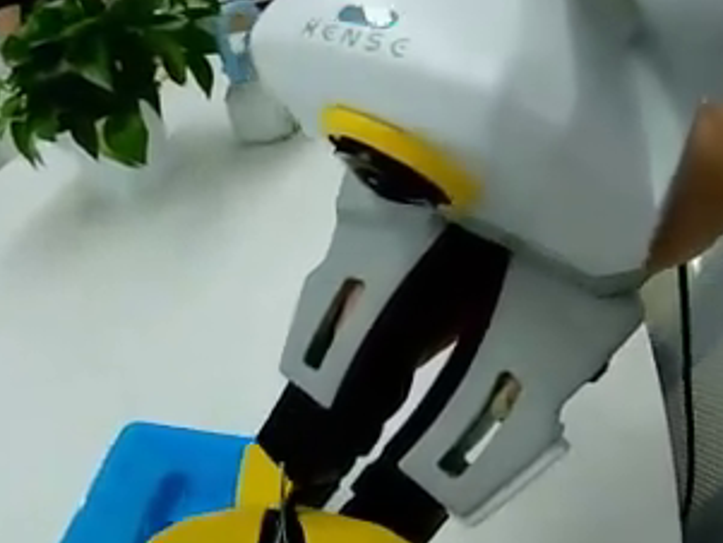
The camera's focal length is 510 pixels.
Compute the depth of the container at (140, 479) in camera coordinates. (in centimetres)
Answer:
27.7 cm.
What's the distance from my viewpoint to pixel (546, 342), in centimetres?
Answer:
10.6 cm.
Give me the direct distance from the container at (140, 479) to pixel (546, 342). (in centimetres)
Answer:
27.1 cm.
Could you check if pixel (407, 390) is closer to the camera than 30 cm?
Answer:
Yes.
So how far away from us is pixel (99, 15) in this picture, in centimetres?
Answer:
48.0 cm.
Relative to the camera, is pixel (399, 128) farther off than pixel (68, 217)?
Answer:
No.
